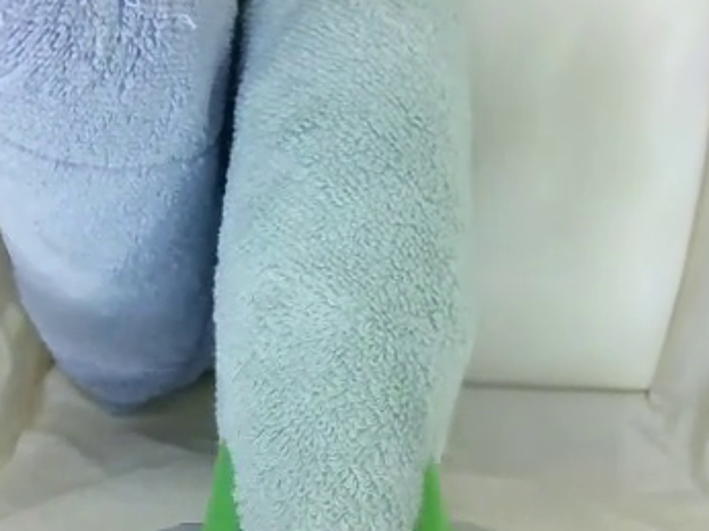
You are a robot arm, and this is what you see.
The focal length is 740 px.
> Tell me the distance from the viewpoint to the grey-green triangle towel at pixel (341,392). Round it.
Approx. 12 centimetres.
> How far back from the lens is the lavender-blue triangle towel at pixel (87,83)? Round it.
Approx. 13 centimetres.
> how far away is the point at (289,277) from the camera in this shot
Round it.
Approx. 13 centimetres.
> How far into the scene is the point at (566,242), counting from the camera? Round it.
Approx. 28 centimetres.
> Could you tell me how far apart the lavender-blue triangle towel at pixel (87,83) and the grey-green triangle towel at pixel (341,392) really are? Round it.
Approx. 7 centimetres.
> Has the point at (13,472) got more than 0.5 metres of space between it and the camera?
No.
